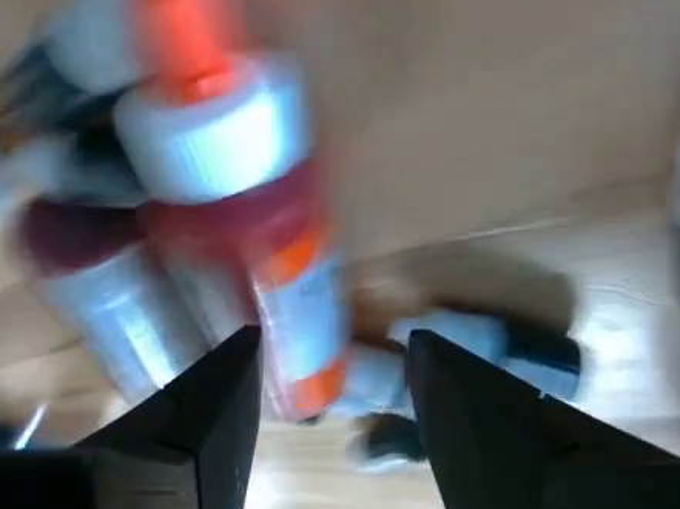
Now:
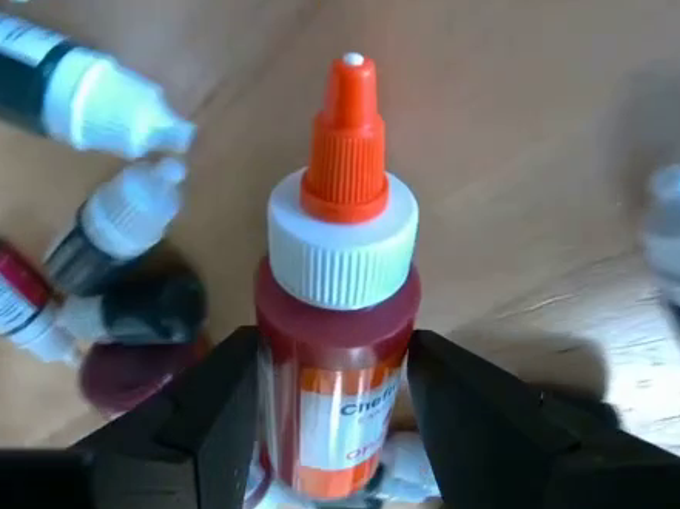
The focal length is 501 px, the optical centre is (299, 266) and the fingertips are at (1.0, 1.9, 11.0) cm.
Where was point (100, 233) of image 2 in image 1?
[67, 59]
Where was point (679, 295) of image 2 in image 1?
out of view
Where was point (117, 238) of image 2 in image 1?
[87, 67]
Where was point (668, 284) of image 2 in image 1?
out of view
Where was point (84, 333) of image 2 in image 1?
[28, 182]
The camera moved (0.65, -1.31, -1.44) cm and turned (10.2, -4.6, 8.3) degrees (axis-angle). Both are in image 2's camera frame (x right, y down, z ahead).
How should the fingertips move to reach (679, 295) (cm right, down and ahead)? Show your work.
Same point in image 1: out of view, so can't triangulate
Estimated depth ≈ 9.0 cm
Right of the camera = (x - centre x) · depth / focal length = (679 - 299) · 9.0 / 501 = 6.8 cm
Down from the camera = (y - centre y) · depth / focal length = (295 - 266) · 9.0 / 501 = 0.5 cm
From the fingertips = (right, down, depth) - fingertips = (6.8, 0.5, 9.0) - (1.0, 1.9, 11.0) = (5.8, -1.4, -2.0) cm
If I closed now, would that point be between the fingertips? no
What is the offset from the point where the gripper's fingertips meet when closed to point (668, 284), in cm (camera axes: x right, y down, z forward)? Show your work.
Same point in image 1: out of view, so can't triangulate
Estimated depth ≈ 9.0 cm
Right of the camera = (x - centre x) · depth / focal length = (668 - 299) · 9.0 / 501 = 6.6 cm
Down from the camera = (y - centre y) · depth / focal length = (284 - 266) · 9.0 / 501 = 0.3 cm
From the fingertips = (right, down, depth) - fingertips = (6.6, 0.3, 9.0) - (1.0, 1.9, 11.0) = (5.6, -1.6, -2.0) cm
If I closed now, would that point be between the fingertips? no
